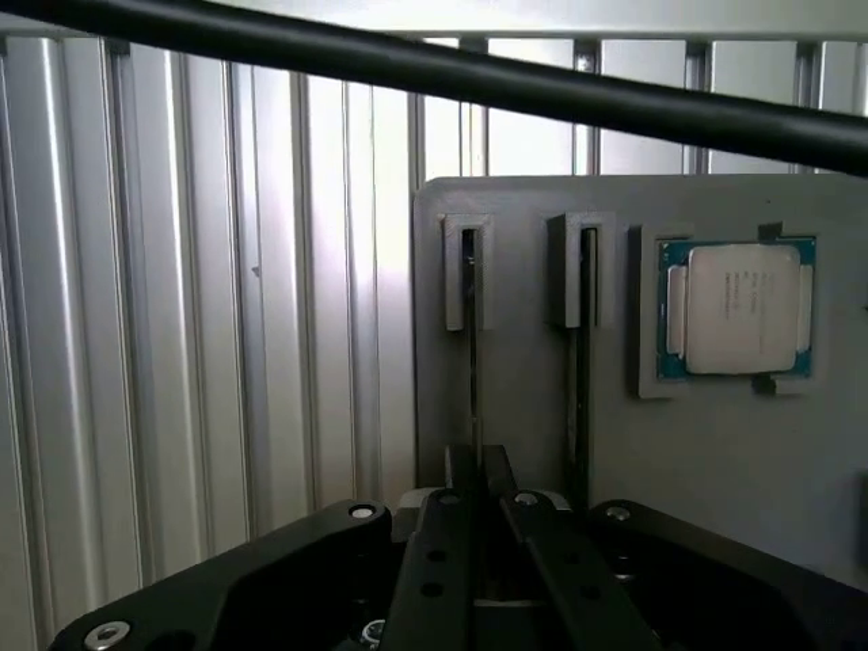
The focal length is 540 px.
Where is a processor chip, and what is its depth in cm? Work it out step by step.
Position in the image: (737, 299)
Edge pixels: (661, 307), (810, 307)
Apparent span = 810 - 661 = 149 px
True span ≈ 5.1 cm
Distance = focal length × true span / apparent span = 540 × 5.1 / 149 = 18.5 cm
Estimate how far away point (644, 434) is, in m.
0.19
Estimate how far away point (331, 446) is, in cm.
19.4
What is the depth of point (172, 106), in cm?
18.1
